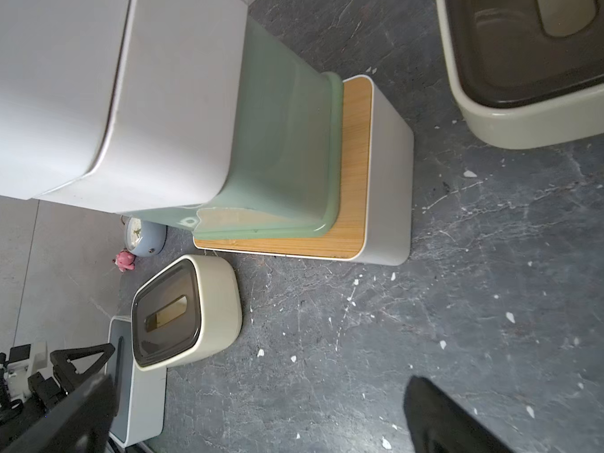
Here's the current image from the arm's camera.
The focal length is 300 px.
Q1. What's the depth of the surface at (96, 233) in this frame? Use mm. Answer in a sentence.
A1. The distance between the camera and the surface at (96, 233) comes out to 691 mm.

Q2. What's the depth of the surface at (369, 199) in this frame? Use mm. Answer in a sentence.
A2. The distance between the camera and the surface at (369, 199) comes out to 210 mm.

Q3. What's the depth of the surface at (88, 17) in this frame? Use mm. Answer in a sentence.
A3. The distance between the camera and the surface at (88, 17) comes out to 100 mm.

Q4. What's the depth of the surface at (306, 187) in this frame? Use mm. Answer in a sentence.
A4. The distance between the camera and the surface at (306, 187) comes out to 200 mm.

